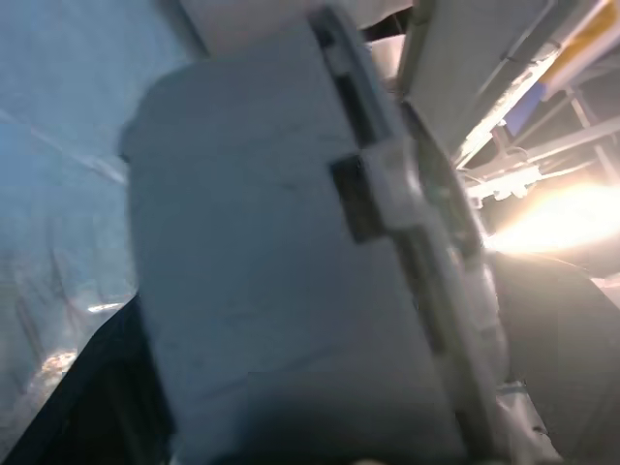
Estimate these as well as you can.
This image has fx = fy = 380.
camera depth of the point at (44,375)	4.5 in
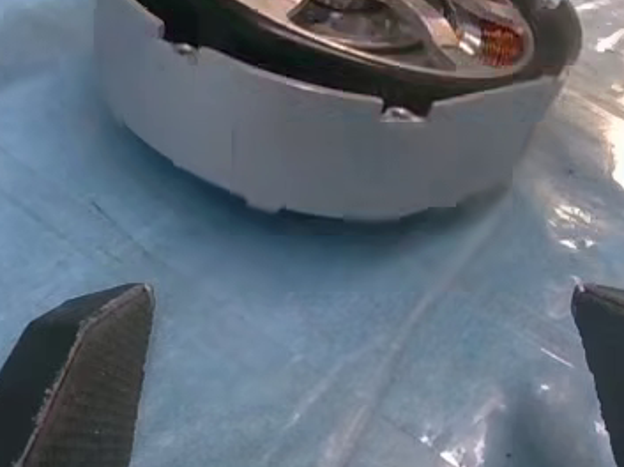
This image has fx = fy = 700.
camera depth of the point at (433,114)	4.4 in
